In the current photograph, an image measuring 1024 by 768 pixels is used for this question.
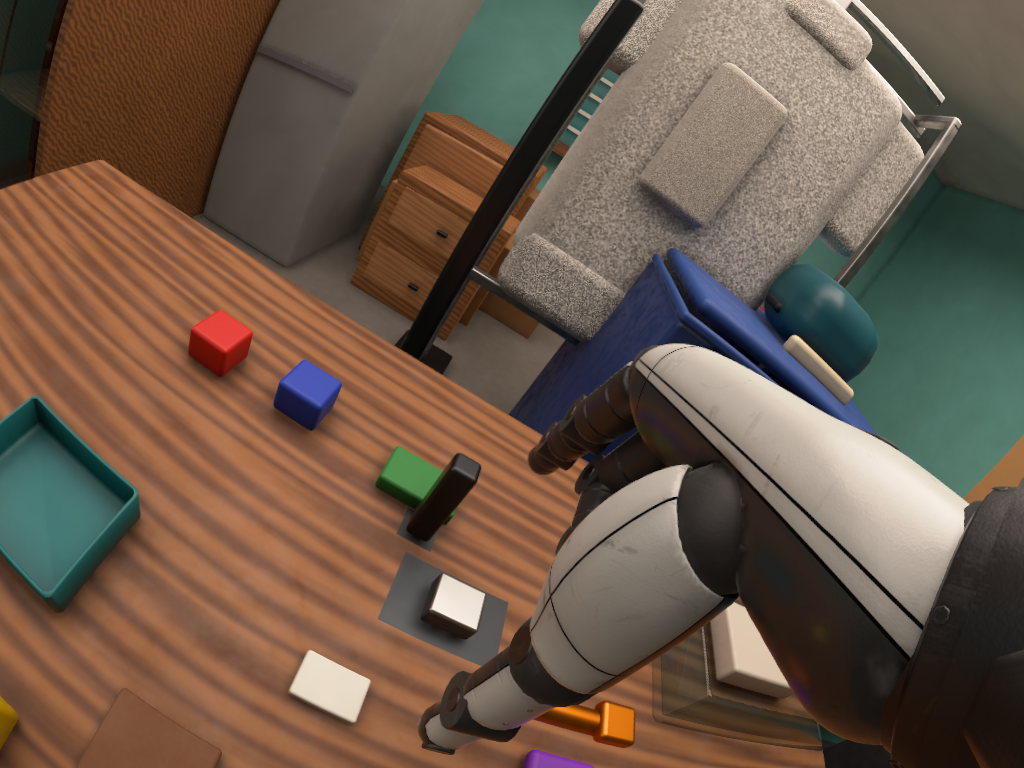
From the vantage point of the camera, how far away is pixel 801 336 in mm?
1082

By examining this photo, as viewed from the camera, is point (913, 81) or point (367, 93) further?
point (913, 81)

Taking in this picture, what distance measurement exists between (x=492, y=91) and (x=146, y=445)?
338.7 cm

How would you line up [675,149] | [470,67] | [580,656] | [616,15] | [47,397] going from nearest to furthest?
[580,656] → [47,397] → [616,15] → [675,149] → [470,67]

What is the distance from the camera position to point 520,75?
287.3 cm

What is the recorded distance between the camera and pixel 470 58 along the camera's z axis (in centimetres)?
284.9

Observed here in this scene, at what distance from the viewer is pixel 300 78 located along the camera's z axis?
1.49 meters

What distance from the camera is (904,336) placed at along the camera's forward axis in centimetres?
254.1

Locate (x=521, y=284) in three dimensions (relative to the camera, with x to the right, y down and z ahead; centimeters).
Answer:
(2.8, -29.3, 137.2)

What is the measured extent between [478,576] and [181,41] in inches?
74.69

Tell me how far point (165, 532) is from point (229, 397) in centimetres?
18.9

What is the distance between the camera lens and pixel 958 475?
171.6 cm

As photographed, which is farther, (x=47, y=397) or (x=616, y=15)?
(x=616, y=15)

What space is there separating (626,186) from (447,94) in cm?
254.3

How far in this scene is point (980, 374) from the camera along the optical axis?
1.80 metres

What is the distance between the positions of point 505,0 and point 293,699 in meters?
3.76

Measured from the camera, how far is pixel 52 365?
1.125 feet

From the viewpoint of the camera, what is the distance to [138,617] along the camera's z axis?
0.860 ft

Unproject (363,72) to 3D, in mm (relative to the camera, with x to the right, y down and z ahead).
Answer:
(-565, -1186, 1468)

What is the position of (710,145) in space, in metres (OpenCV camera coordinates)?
(0.520, -0.624, 1.055)

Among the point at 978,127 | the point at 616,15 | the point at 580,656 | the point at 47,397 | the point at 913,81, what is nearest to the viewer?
the point at 580,656

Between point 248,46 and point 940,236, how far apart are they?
4.53 m
